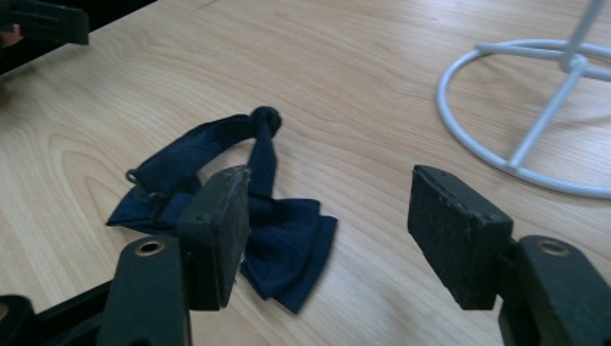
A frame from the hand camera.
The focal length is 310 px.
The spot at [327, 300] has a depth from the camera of 13 cm.
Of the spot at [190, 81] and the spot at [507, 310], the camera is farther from the spot at [190, 81].
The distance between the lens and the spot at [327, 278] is 14 cm.
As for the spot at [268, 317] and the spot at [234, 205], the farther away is the spot at [268, 317].
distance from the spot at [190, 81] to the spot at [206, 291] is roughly 22 cm
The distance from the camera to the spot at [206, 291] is 7 cm.
